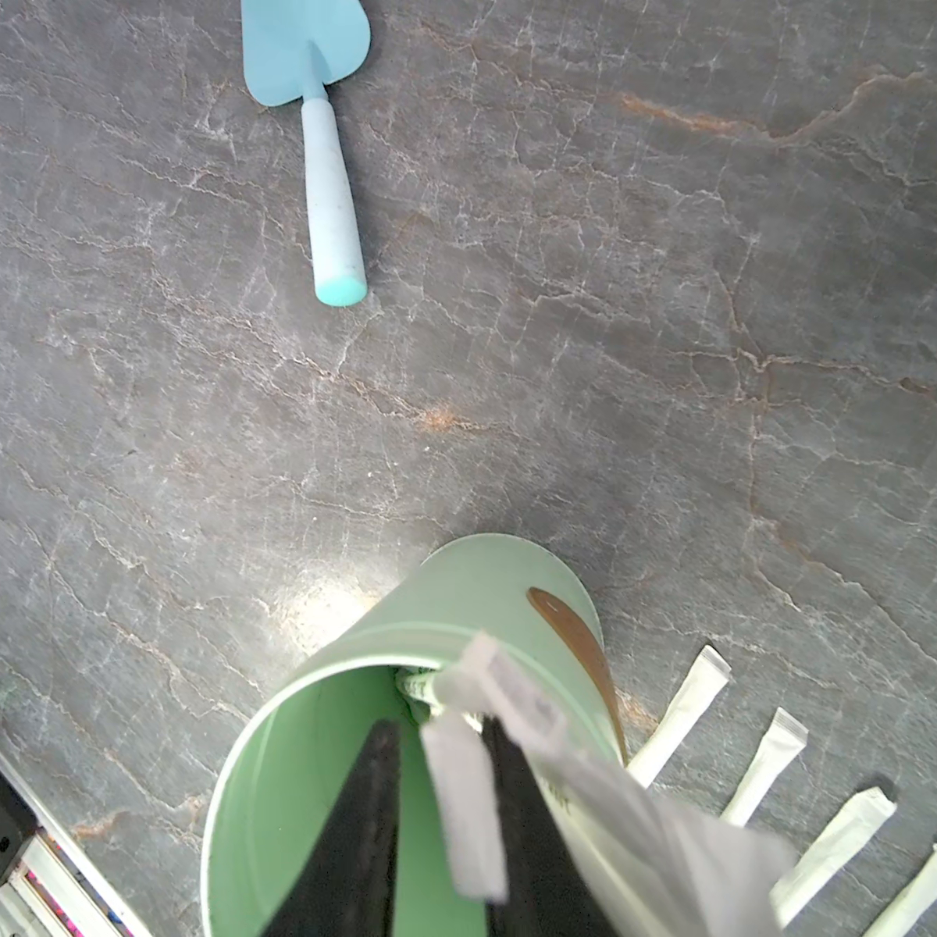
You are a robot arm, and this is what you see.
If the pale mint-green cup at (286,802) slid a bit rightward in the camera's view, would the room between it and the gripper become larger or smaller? Smaller
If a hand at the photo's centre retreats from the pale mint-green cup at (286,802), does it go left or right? Right
